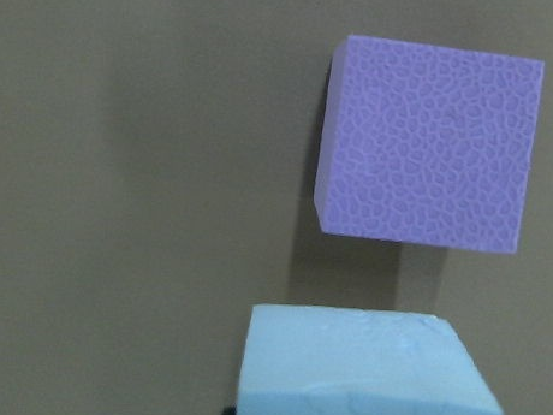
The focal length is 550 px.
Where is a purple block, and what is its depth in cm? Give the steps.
Pixel: (429, 132)
Edge pixels: (414, 242), (440, 47)
Size in the image = sqrt((440 - 414)^2 + (242 - 47)^2) = 197 px
Physical size: about 5.9 cm
Distance from the camera = focal length * physical size / size in the image = 550 * 5.9 / 197 = 16.5 cm
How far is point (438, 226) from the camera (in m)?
0.168
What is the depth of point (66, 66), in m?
0.221
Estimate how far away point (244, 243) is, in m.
0.228
